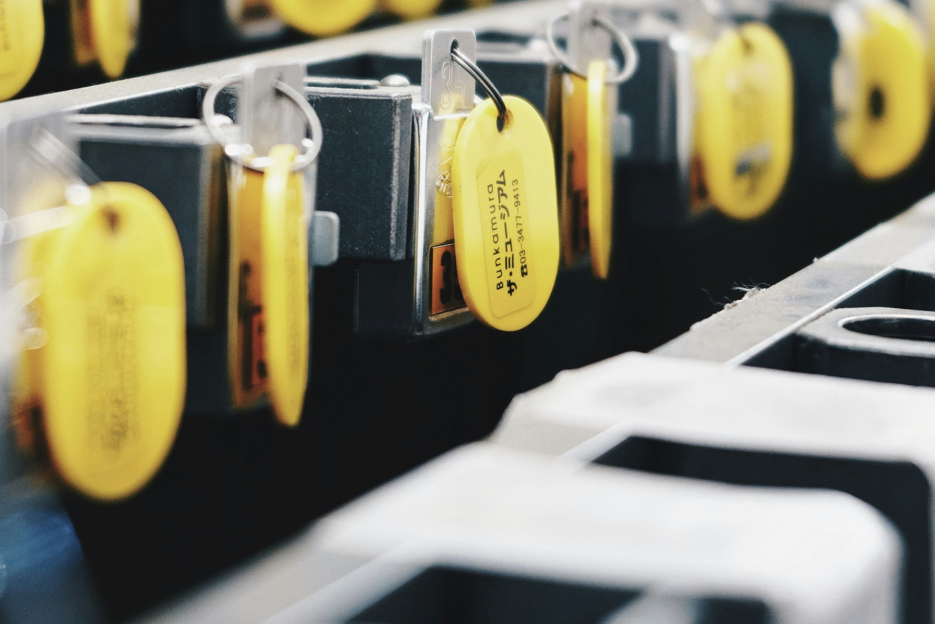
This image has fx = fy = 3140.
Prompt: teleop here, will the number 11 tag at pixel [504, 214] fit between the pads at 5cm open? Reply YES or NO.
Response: YES.

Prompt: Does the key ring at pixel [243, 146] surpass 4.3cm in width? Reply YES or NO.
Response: NO.

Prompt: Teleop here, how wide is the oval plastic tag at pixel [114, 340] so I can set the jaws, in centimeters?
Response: It's about 2.5cm across.

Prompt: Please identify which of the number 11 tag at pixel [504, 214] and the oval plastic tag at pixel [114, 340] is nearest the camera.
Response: The oval plastic tag is closest.

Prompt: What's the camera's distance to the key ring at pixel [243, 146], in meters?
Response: It's 0.655m away.

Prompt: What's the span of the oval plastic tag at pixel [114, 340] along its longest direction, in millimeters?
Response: Roughly 57mm.

